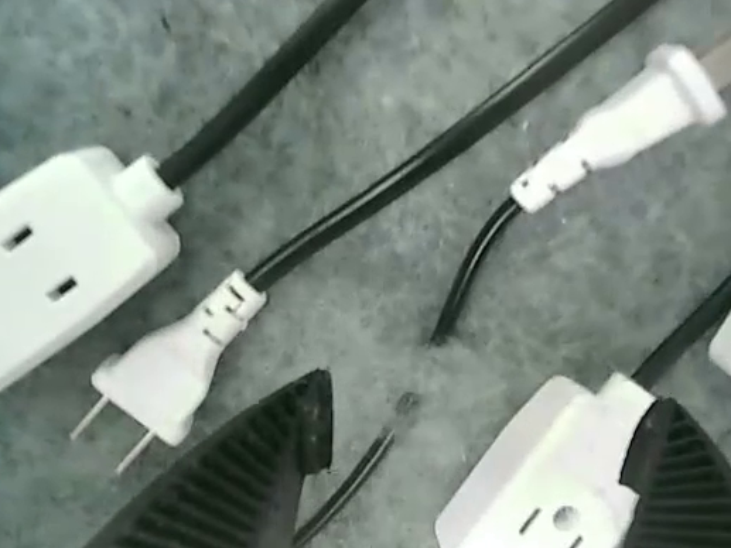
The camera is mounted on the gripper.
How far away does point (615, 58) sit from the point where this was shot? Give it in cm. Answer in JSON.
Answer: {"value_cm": 12.8}
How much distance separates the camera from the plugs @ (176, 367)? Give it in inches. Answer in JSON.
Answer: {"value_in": 5.7}
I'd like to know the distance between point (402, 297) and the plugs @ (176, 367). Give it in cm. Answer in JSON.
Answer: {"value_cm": 5.4}
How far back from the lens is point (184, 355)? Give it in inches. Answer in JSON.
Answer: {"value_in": 5.7}
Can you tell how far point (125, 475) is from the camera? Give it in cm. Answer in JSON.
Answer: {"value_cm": 15.7}
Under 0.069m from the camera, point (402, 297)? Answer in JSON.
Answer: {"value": false}
